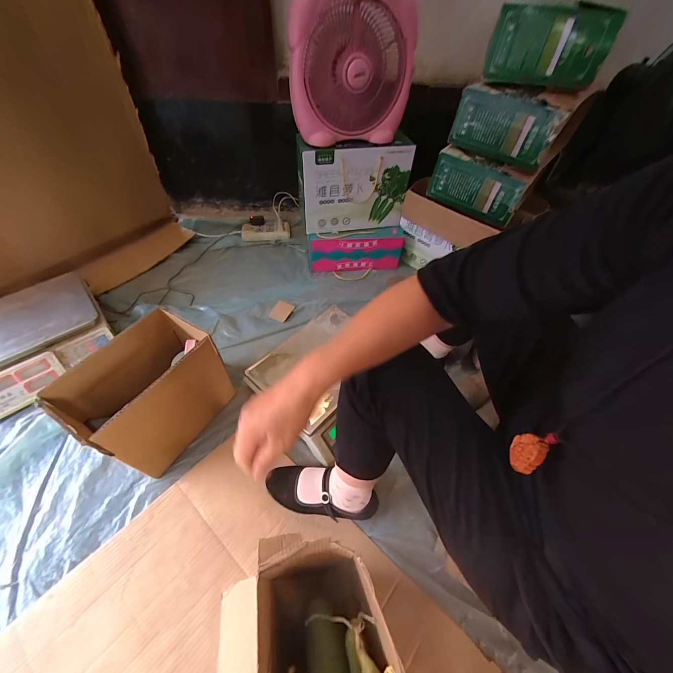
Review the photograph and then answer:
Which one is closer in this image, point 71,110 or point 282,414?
point 282,414

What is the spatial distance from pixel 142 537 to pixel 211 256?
0.920 m

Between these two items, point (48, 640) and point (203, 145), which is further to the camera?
point (203, 145)

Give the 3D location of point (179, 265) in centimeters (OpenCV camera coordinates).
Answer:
(-58.5, -26.3, 112.6)

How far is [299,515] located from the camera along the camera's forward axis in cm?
64.4

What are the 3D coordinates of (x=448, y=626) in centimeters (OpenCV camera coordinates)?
(20.5, 53.1, 55.3)

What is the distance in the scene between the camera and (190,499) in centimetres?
65.4

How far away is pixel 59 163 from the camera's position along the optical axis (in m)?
0.996

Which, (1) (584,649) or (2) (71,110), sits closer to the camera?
(1) (584,649)

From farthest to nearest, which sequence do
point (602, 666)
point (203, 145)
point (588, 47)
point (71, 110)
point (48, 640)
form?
point (203, 145), point (71, 110), point (588, 47), point (48, 640), point (602, 666)

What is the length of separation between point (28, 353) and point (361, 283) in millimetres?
977

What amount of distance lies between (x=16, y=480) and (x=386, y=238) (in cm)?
119.2

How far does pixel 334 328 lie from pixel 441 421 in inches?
21.13

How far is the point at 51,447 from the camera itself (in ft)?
2.291

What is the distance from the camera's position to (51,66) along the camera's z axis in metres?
0.804

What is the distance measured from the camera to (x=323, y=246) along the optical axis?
1.078 m

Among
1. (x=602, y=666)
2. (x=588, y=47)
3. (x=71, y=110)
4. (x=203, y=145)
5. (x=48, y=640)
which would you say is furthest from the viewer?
(x=203, y=145)

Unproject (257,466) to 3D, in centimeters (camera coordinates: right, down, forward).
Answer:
(-8.7, 14.2, 33.1)

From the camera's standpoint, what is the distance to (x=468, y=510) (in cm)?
34.7

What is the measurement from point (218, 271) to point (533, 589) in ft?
3.778

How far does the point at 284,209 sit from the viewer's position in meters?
1.305

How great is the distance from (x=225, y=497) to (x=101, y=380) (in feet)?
1.162

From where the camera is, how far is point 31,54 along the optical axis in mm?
768
